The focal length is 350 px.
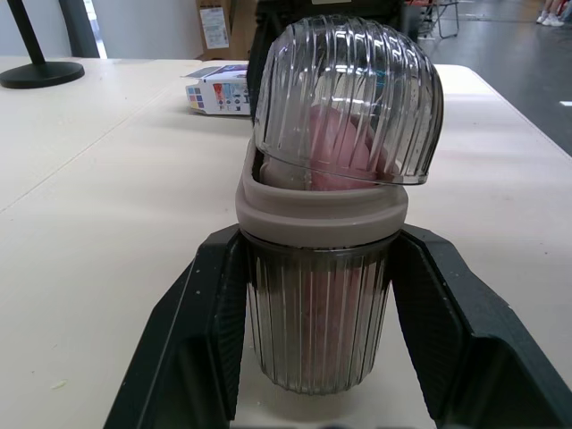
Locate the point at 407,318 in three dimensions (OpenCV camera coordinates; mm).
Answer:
(28, 24, 81)

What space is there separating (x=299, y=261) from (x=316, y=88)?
0.037 meters

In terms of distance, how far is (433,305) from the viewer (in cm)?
6.6

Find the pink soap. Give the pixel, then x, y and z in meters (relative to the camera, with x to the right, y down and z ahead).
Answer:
(333, 143), at (0.010, -0.015, 0.073)

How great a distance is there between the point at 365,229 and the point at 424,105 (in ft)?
0.098

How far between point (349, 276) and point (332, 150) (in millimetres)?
29

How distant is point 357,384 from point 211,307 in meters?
0.061

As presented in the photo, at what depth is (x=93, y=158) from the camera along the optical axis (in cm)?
29.3

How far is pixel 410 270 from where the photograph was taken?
77 millimetres

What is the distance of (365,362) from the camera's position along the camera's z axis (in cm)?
9.9

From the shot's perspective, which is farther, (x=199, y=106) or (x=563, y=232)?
(x=199, y=106)

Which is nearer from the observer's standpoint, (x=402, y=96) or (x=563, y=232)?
(x=402, y=96)

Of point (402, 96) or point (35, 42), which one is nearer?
point (402, 96)

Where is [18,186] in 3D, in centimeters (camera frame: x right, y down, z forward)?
(-20.3, -2.2, 25.8)

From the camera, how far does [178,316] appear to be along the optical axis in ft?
0.200

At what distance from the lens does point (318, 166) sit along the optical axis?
7.5 cm

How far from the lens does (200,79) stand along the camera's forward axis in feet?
1.126

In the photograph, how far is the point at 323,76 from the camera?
0.240 feet
